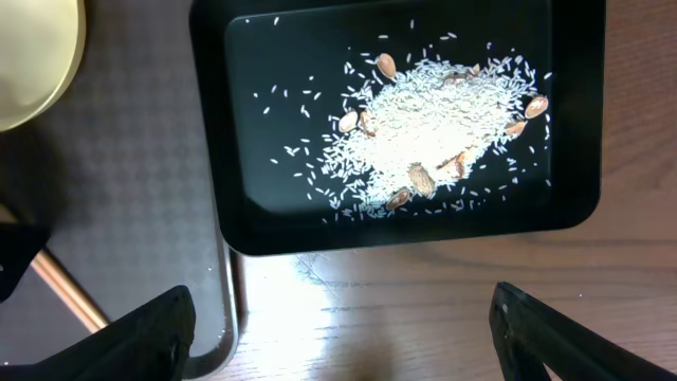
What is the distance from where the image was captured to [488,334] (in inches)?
11.96

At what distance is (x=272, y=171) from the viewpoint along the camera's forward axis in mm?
278

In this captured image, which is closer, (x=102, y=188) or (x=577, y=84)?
(x=577, y=84)

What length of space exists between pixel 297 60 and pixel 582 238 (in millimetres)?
278

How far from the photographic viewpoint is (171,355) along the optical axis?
0.087 metres

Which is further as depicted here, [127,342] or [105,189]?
[105,189]

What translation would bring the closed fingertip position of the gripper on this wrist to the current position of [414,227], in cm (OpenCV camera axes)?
(6.4, -0.4, 18.3)

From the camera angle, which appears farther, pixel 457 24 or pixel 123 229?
pixel 123 229

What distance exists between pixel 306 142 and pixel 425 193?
10.4 cm

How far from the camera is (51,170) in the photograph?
27.9 cm

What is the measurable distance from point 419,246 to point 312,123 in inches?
5.33

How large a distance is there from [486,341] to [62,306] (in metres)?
0.375

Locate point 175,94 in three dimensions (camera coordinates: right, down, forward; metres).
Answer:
(-0.126, -0.074, 0.268)

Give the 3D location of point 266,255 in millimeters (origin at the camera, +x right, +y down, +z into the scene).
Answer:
(-50, 48, 247)

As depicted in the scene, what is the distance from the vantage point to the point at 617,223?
28.7 cm

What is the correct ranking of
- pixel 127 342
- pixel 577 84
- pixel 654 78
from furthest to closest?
pixel 654 78 > pixel 577 84 > pixel 127 342

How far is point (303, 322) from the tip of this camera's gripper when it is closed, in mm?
225

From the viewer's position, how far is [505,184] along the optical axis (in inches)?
10.92

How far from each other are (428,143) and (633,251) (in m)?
0.203

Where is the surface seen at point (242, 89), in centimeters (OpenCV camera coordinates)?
(-7.2, -7.7, 26.7)

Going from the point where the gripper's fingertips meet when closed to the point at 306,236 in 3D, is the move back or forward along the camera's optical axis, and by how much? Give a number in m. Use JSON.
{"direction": "forward", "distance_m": 0.183}

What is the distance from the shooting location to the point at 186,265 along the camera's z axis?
291mm

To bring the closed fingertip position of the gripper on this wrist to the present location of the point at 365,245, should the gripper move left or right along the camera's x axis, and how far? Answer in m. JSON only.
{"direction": "right", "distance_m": 0.023}

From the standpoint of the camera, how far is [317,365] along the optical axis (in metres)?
0.309

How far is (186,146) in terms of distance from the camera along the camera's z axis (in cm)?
27.4

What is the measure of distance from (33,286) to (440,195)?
14.04 inches

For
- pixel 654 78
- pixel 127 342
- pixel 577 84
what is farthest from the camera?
pixel 654 78
